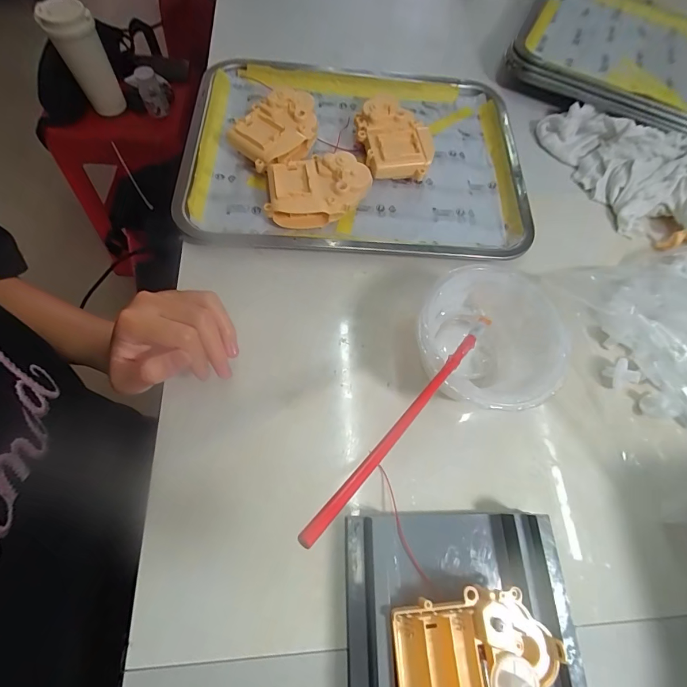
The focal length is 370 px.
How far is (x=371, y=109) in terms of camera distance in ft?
1.272

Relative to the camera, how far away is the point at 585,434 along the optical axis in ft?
1.024

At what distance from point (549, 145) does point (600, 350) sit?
26.1 centimetres

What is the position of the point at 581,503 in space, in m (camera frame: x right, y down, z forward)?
(0.187, 0.126, 0.289)

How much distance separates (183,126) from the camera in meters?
0.823

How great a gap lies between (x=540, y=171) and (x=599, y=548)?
1.297 ft

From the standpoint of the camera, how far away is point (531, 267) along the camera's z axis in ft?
1.151

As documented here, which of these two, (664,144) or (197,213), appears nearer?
(197,213)

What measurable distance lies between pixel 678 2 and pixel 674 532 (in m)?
0.913

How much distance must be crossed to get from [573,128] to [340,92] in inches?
10.96

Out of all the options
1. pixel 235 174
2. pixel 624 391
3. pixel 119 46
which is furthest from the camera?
pixel 119 46

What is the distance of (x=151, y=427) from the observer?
465 mm

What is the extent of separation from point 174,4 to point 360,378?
1192 mm

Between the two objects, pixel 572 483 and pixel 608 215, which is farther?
pixel 608 215

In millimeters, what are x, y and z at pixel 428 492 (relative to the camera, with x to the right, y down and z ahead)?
(67, 117, 289)

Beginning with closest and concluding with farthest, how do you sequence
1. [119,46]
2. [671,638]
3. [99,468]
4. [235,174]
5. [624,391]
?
1. [671,638]
2. [624,391]
3. [235,174]
4. [99,468]
5. [119,46]

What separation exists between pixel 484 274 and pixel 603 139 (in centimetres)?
29.0

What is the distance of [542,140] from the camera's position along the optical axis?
0.444 m

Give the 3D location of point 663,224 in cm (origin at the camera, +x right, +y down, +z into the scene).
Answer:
(36.5, -13.6, 41.9)

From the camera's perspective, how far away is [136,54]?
0.924m

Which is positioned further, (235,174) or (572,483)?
(235,174)

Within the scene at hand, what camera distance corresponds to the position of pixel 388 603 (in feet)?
0.751

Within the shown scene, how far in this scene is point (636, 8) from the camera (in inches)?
21.59
